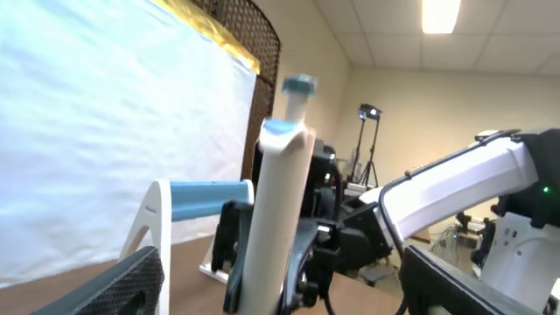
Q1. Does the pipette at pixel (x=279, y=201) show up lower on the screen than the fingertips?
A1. no

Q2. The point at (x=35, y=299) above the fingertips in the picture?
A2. no

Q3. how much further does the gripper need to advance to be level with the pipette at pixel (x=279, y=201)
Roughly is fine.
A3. 46 millimetres

